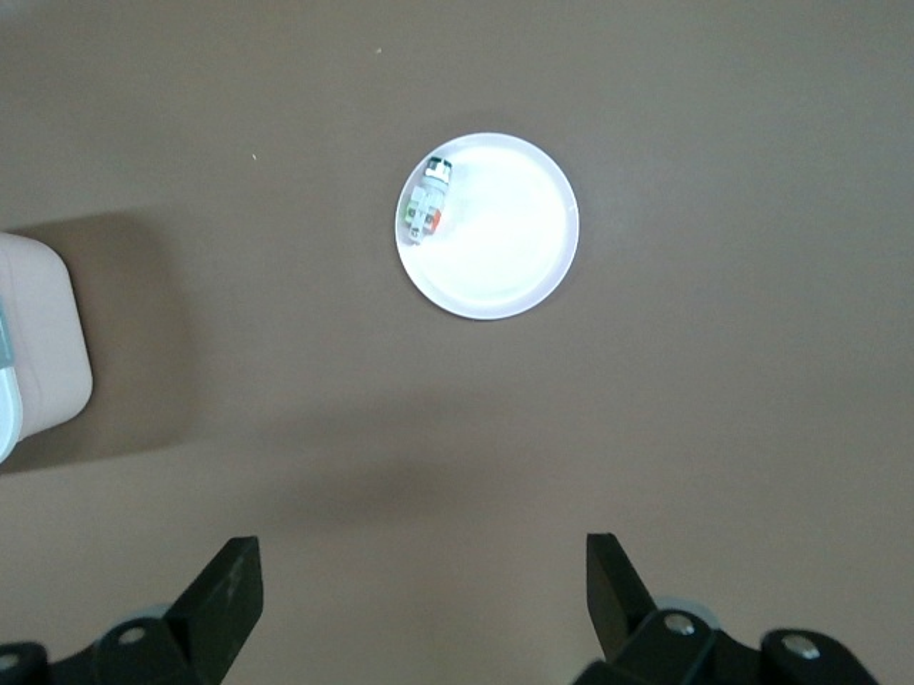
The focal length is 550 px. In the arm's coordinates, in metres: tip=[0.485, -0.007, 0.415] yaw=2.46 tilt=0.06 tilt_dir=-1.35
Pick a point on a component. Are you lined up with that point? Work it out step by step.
Component: pixel (429, 206)
Spot straight below the gripper: (465, 369)
Offset right in the picture ≈ -0.032 m
Offset up in the picture ≈ 0.165 m
Picture right, in the arm's axes = (cos(yaw), sin(yaw)) = (cos(2.46), sin(2.46)) = (-0.777, 0.630)
Picture up, in the arm's axes = (-sin(yaw), cos(yaw)) = (-0.630, -0.777)
Move = offset right × picture right + offset up × picture up = -0.032 × (-0.777, 0.630) + 0.165 × (-0.630, -0.777) = (-0.079, -0.148) m
Target = tip + move = (0.485, -0.007) + (-0.079, -0.148) = (0.406, -0.155) m
Length of the move = √((-0.079)² + (-0.148)²) = 0.168 m
Lined up (within 0.02 m)? 0.168 ≥ 0.02, so no
